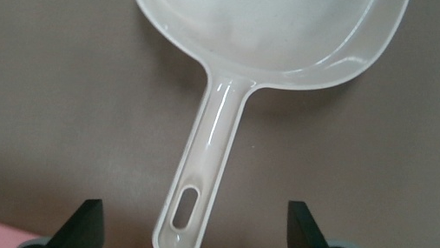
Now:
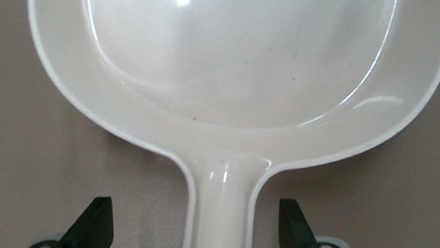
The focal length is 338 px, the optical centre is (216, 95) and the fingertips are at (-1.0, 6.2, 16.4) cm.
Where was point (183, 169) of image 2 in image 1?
[205, 75]
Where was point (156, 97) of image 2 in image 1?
[188, 29]
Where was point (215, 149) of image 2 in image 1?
[225, 70]
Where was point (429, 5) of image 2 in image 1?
[387, 12]
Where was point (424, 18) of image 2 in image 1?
[382, 21]
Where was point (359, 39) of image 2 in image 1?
[337, 25]
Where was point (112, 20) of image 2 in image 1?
out of view
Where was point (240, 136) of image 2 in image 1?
[241, 71]
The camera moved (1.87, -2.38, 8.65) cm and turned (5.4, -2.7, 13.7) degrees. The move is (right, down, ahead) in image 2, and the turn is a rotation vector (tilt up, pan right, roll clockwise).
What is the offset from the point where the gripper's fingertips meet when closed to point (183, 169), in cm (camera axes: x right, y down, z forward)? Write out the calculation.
In image 1: (205, 75)
Lens distortion: small
Corrected for the turn = (205, 75) rotated by (-5.4, 2.7, -13.7) degrees = (220, 108)
Disparity in y = 108 - 169 = -61 px
Pixels from centre = 108 - 95 = 13 px
Depth = (focal length * move down - pixels from centre * move ahead) / disparity = (338 * (-2.38) - 13 * 8.65) / (-61) = (-804.44 - 112.45) / (-61) = -916.89 / (-61) = 15.0 cm
Right of the camera = (x - centre x) * depth / focal length = (183 - 216) * 15.0 / 338 = -1.5 cm
Down from the camera = (y - centre y) * depth / focal length = (169 - 95) * 15.0 / 338 = 3.3 cm
Offset = (right, down, depth) - fingertips = (-1.5, 3.3, 15.0) - (-1.0, 6.2, 16.4) = (-0.5, -2.9, -1.4) cm
Between the fingers? no
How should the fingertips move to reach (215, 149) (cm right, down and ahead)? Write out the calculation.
In image 1: (225, 70)
Lens distortion: small
Corrected for the turn = (225, 70) rotated by (-5.4, 2.7, -13.7) degrees = (238, 98)
Disparity in y = 98 - 149 = -51 px
Pixels from centre = 98 - 95 = 3 px
Depth = (focal length * move down - pixels from centre * move ahead) / disparity = (338 * (-2.38) - 3 * 8.65) / (-51) = (-804.44 - 25.95) / (-51) = -830.39 / (-51) = 16.3 cm
Right of the camera = (x - centre x) * depth / focal length = (215 - 216) * 16.3 / 338 = 0.0 cm
Down from the camera = (y - centre y) * depth / focal length = (149 - 95) * 16.3 / 338 = 2.6 cm
Offset = (right, down, depth) - fingertips = (0.0, 2.6, 16.3) - (-1.0, 6.2, 16.4) = (1.0, -3.6, -0.1) cm
Between the fingers? no
